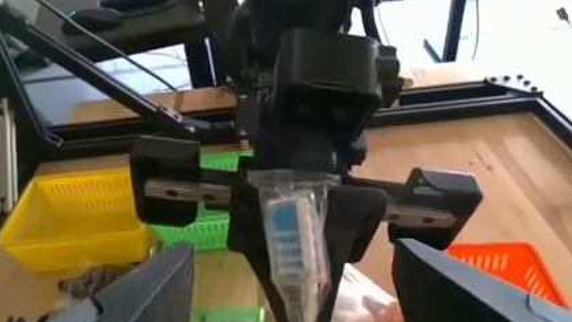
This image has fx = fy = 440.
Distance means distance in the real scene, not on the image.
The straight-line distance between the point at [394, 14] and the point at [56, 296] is 328.5 centimetres.
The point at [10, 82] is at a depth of 55.1 centimetres.
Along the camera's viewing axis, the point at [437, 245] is 26.2 centimetres out.
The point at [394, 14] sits 331.0 centimetres from the camera.
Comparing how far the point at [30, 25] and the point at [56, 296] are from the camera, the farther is the point at [30, 25].
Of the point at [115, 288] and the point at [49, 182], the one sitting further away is the point at [49, 182].
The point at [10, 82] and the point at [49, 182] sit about 15.8 centimetres from each other.
